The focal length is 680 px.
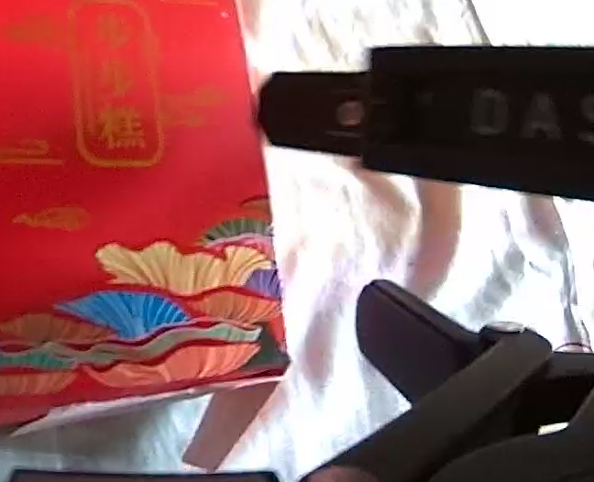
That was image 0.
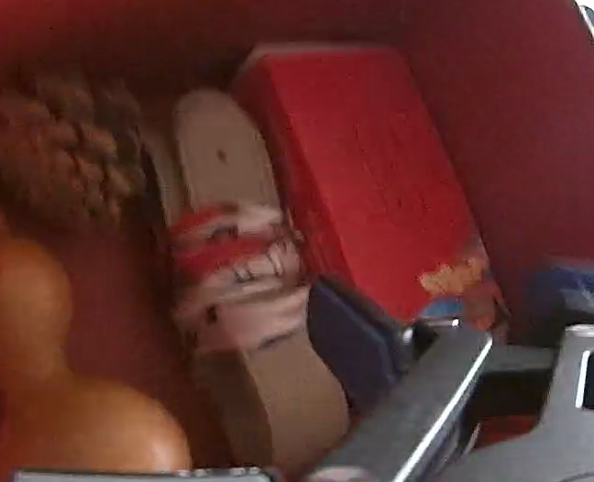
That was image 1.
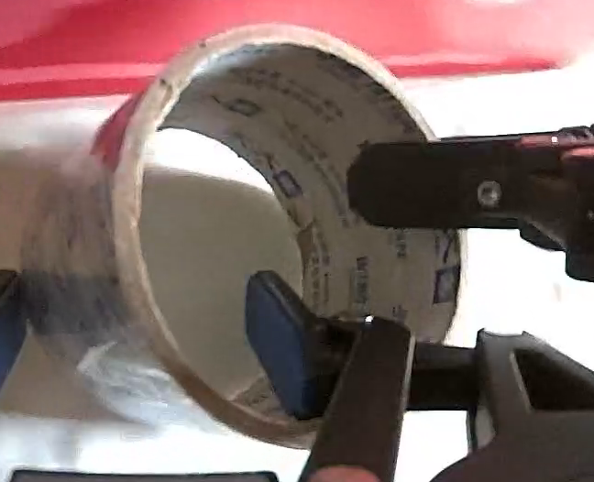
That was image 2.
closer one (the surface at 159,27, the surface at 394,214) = the surface at 394,214
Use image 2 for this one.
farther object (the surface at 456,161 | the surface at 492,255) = the surface at 492,255
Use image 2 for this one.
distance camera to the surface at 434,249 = 14.1 centimeters
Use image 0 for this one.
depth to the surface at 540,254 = 27.3 centimeters
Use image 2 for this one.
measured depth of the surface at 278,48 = 12.4 centimeters
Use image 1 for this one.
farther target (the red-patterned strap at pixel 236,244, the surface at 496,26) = the surface at 496,26
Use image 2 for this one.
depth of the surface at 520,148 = 11.3 centimeters
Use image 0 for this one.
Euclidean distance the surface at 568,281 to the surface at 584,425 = 21.7 centimeters
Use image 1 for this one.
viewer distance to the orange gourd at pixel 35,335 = 17.5 centimeters
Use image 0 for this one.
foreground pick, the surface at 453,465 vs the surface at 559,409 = the surface at 453,465
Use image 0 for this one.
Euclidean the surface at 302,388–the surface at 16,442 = 8.9 centimeters
